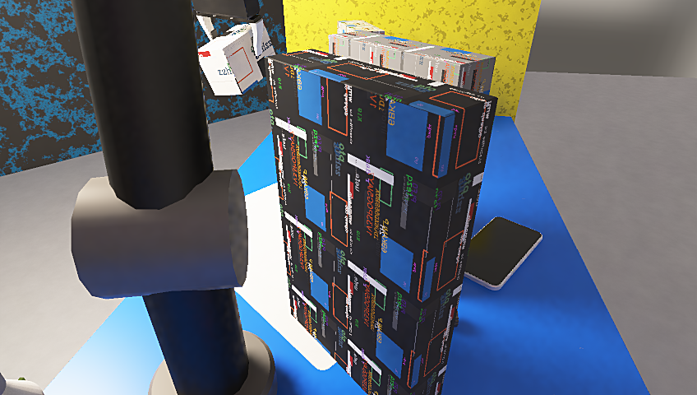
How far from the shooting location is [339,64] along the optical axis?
0.989ft

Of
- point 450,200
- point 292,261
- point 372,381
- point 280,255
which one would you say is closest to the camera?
point 450,200

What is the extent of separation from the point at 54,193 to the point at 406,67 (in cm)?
250.2

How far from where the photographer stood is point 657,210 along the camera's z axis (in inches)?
82.72

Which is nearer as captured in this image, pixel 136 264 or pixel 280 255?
pixel 136 264

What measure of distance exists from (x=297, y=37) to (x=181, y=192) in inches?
34.95

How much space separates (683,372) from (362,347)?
4.803ft

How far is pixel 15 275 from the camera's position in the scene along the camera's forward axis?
1683 millimetres

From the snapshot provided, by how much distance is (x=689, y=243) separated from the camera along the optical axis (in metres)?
1.858

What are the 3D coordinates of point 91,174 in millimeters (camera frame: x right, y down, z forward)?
(-1549, -136, 2444)

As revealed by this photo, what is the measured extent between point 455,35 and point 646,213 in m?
1.741

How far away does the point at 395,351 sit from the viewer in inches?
12.71

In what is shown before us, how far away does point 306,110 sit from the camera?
0.304 m

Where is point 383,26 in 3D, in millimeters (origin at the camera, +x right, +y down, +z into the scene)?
(86, -418, 995)

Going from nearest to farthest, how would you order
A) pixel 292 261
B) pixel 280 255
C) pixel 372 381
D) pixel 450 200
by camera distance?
pixel 450 200 < pixel 372 381 < pixel 292 261 < pixel 280 255

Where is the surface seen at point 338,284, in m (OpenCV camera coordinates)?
(-0.009, 0.077, 0.360)

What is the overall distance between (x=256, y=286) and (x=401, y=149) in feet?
1.133

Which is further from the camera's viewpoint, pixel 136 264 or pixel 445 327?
pixel 445 327

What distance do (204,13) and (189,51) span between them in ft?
1.513

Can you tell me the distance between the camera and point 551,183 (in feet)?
7.710

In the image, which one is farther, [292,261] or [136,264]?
[292,261]

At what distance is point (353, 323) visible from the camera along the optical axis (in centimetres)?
36.3

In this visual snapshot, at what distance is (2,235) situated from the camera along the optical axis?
1.918 m
